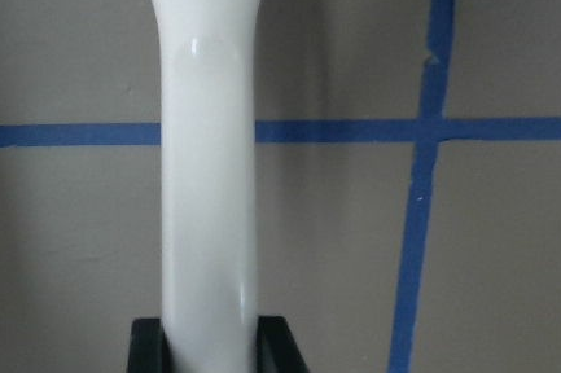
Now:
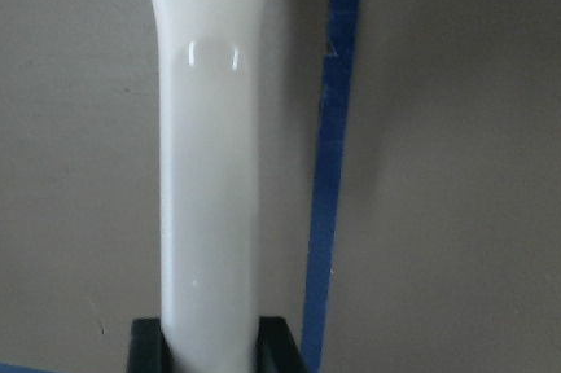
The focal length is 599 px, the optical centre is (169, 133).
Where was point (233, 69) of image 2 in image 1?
moved
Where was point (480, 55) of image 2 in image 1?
out of view
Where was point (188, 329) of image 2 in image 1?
moved
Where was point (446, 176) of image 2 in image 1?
out of view
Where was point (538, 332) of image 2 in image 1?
out of view
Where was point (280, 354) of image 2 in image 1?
on the gripper
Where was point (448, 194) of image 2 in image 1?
out of view
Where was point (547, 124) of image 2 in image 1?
out of view
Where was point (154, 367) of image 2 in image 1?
on the gripper
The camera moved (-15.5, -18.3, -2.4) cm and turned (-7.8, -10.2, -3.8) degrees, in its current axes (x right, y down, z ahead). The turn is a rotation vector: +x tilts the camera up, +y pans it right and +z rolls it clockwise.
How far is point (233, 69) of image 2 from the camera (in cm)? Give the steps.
Same point in image 1: it moved, so can't triangulate
Estimated depth ≈ 13.1 cm
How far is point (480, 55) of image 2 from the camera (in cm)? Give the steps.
Same point in image 1: out of view, so can't triangulate
Estimated depth ≈ 19.4 cm
